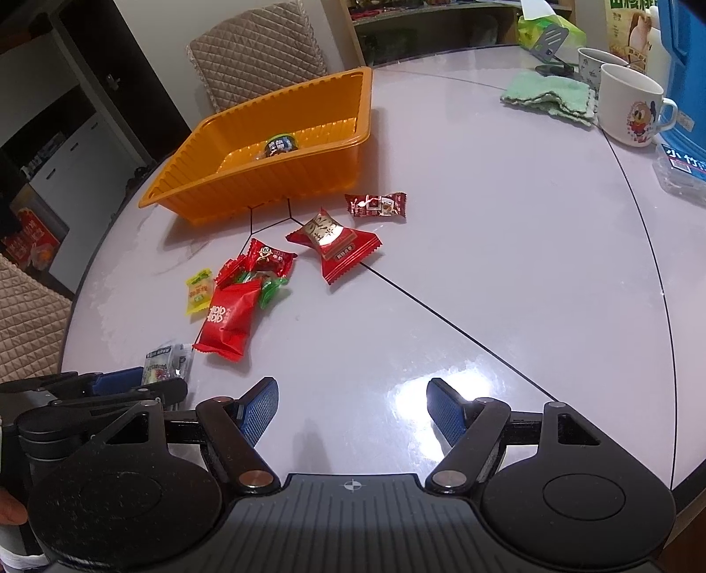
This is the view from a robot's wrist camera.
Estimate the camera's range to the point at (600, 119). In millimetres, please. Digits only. 269
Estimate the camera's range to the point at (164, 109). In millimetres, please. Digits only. 2232
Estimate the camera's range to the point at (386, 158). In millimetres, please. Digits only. 334
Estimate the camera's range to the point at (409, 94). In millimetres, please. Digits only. 417
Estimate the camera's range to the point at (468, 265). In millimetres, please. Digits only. 236
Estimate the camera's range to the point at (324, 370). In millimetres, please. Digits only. 224
